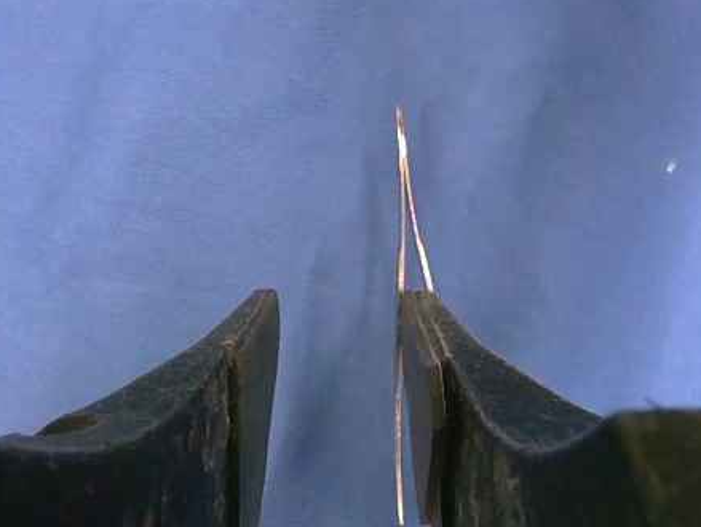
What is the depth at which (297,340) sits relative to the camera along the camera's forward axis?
183mm

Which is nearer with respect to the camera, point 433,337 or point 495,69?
point 433,337

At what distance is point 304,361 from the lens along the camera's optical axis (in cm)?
18.3

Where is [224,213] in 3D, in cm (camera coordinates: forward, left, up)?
(18.0, 3.6, 1.4)

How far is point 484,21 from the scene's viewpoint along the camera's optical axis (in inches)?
7.09

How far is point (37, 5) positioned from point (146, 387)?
0.137 meters

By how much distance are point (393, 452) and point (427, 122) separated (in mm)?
96

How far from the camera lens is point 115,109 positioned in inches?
6.98

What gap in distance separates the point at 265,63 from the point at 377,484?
12.6 cm

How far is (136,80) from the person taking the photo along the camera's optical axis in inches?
6.98

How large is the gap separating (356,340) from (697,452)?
152 millimetres

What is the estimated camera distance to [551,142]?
18.2 cm

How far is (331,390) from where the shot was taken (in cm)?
18.4

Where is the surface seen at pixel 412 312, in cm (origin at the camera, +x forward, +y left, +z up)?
(12.9, -1.3, -1.0)

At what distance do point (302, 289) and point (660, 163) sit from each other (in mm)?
113

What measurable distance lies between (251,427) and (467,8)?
13.4 centimetres

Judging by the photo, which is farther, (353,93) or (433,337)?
(353,93)

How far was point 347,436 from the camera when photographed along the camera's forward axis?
18.4cm

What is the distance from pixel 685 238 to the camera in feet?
0.610

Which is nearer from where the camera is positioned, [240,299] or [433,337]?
[433,337]

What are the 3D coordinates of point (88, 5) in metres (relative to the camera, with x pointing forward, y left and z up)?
(0.176, 0.075, 0.073)
